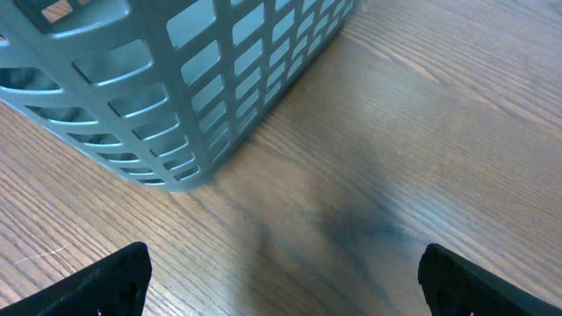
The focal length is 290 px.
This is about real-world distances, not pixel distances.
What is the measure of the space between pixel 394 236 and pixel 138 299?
201 mm

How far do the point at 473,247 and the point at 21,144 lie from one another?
0.410 meters

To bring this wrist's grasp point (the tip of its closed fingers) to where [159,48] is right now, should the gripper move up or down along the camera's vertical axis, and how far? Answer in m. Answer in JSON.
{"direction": "up", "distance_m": 0.073}

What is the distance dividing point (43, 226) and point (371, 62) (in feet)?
1.167

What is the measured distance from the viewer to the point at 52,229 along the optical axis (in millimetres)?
227

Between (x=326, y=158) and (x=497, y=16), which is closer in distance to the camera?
(x=326, y=158)

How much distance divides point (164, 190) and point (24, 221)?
0.112m

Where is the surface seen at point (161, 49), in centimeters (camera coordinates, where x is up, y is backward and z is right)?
(3.9, -10.2, -4.4)

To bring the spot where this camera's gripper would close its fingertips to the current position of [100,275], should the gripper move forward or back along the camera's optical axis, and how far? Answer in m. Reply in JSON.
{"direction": "back", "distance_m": 0.020}

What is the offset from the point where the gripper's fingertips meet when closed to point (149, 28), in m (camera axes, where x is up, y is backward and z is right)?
(0.076, 0.003, -0.043)

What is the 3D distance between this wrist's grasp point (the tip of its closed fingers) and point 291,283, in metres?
0.136

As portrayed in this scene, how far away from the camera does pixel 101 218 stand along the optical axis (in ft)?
0.764

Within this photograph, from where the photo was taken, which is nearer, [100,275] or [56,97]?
[100,275]

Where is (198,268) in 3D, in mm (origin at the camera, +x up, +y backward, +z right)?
(-84, -219, -65)

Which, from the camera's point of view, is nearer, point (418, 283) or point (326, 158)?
point (418, 283)

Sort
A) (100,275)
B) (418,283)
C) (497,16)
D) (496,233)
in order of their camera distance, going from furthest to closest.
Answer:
1. (497,16)
2. (496,233)
3. (418,283)
4. (100,275)

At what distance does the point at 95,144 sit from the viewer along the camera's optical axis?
0.499ft

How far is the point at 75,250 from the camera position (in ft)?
0.724

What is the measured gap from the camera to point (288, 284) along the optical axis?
0.216 meters

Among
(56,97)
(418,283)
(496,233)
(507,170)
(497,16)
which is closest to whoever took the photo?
(56,97)

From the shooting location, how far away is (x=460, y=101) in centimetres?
31.0

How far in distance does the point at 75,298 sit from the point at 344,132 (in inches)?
9.83

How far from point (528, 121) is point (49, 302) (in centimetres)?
40.0

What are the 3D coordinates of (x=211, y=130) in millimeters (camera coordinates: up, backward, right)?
(18, -178, -45)

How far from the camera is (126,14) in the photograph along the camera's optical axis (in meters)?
0.085

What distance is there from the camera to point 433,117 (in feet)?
0.976

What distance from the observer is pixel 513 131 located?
0.294 meters
